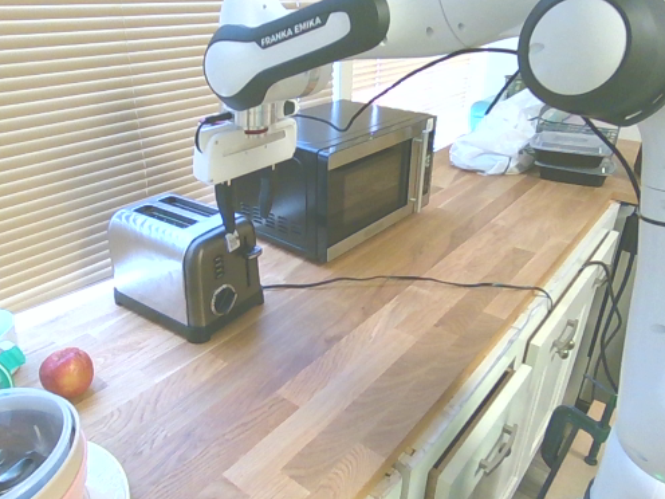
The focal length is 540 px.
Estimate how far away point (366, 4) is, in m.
0.53
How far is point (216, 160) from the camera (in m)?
0.78
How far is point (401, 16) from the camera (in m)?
0.53
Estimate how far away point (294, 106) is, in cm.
85.3
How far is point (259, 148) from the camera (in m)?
0.84
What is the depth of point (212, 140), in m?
0.76
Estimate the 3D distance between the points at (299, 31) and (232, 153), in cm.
26.6
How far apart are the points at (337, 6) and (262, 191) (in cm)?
41.8
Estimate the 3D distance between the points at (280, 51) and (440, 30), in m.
0.17
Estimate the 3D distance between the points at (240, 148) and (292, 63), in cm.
24.5
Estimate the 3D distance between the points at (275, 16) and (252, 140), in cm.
18.6
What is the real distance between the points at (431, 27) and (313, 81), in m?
0.21
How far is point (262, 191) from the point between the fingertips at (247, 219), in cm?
5.5
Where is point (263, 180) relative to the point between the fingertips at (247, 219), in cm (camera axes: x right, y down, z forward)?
2.7, -6.5, 0.0
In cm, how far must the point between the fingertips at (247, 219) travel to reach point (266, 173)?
8.2
